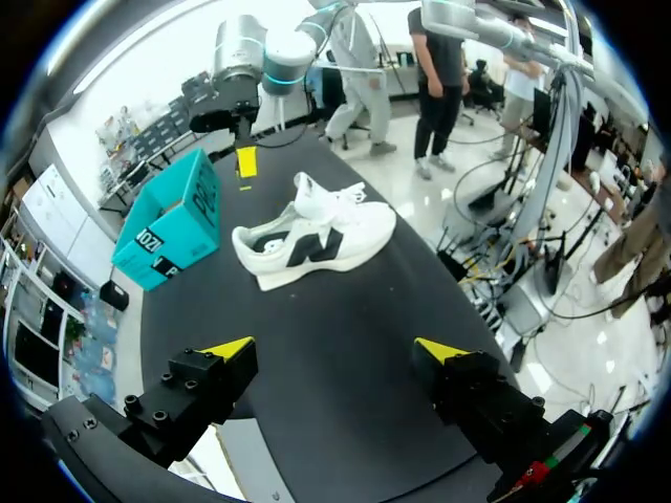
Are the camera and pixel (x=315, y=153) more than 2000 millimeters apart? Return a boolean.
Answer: False
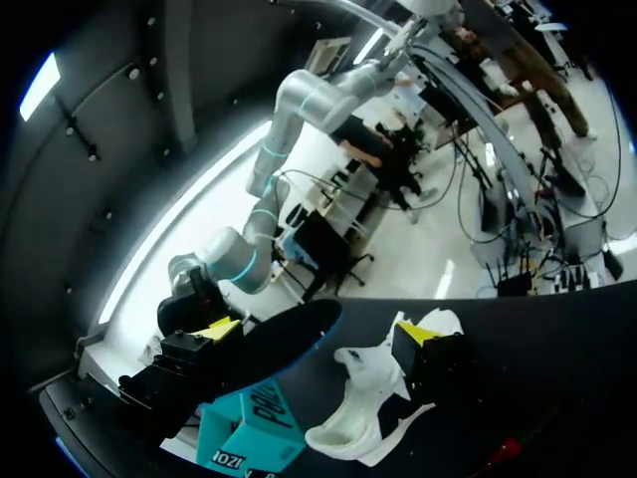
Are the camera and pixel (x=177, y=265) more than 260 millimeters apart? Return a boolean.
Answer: True
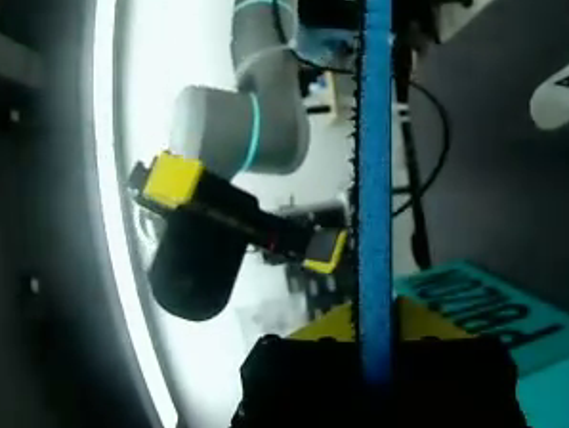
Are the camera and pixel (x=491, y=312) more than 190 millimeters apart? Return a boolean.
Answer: True
